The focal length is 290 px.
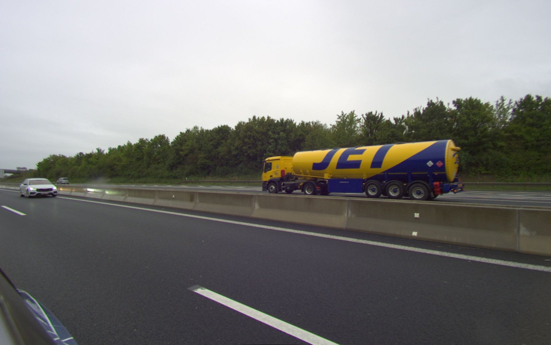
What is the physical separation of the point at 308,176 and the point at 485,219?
16.9 metres

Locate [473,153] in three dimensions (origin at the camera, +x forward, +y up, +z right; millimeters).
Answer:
(14239, 893, 10050)

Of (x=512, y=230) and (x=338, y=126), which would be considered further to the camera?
(x=338, y=126)

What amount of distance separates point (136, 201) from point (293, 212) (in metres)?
10.7

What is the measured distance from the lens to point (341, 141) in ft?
148

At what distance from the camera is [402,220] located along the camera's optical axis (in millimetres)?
6783

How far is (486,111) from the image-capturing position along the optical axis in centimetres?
3713

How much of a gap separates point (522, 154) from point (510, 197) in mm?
19544

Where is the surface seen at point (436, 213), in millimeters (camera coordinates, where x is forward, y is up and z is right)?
(6330, -906, 3642)

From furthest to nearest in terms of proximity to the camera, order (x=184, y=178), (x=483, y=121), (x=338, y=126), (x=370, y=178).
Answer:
(x=184, y=178)
(x=338, y=126)
(x=483, y=121)
(x=370, y=178)

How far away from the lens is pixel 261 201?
386 inches

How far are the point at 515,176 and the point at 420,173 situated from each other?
87.1 feet

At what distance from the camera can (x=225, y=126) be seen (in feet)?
212

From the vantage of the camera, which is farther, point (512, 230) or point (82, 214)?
point (82, 214)

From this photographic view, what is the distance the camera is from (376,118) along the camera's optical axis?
152 feet

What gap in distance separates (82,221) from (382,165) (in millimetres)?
15260

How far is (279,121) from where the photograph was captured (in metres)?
55.4

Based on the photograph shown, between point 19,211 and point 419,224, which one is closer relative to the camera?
point 419,224

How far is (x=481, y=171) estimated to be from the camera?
14183mm

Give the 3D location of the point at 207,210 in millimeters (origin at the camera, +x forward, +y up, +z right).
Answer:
(11515, -1508, -2567)

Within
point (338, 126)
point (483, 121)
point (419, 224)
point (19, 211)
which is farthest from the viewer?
point (338, 126)

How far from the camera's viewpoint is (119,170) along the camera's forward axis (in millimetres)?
79685

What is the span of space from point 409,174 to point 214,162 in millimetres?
48110
